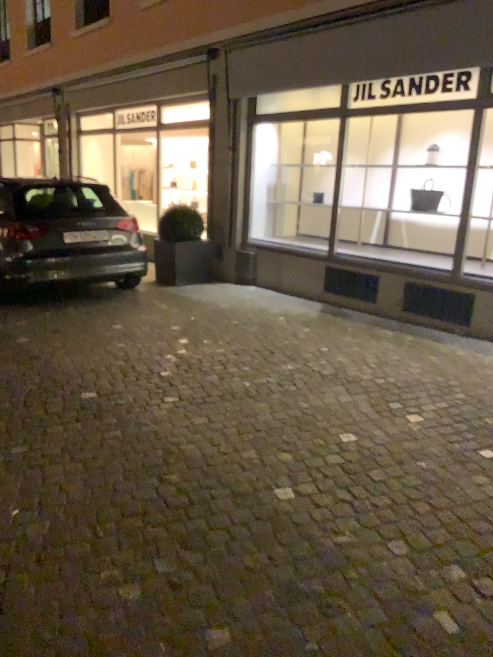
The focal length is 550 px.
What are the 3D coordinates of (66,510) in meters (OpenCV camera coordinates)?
(-0.78, 0.83, 2.41)

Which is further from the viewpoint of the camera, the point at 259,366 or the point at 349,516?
the point at 259,366

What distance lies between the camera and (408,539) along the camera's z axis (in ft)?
7.34

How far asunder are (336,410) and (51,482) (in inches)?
67.8

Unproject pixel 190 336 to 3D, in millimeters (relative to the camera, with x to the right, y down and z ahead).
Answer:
(-500, 134, 4969)

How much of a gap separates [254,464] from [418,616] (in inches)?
44.9

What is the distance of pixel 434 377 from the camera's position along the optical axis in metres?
4.03

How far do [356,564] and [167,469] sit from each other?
1.07 meters

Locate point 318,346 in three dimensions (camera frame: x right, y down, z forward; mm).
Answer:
(617, 213, 4668)

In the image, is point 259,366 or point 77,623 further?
point 259,366

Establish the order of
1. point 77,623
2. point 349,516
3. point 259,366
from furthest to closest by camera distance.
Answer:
point 259,366, point 349,516, point 77,623

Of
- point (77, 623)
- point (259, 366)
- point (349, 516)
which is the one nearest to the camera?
point (77, 623)

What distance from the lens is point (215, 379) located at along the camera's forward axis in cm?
396

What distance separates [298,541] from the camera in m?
2.22

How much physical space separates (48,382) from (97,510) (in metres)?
1.68

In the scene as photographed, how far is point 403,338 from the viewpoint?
491 cm

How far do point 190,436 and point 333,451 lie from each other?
0.80 metres

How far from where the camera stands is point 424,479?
2.68 meters

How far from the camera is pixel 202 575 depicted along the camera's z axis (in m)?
2.02

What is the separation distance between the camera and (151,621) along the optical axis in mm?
1810

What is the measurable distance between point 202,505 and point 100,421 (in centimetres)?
109

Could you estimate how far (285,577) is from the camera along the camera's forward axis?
2.02m
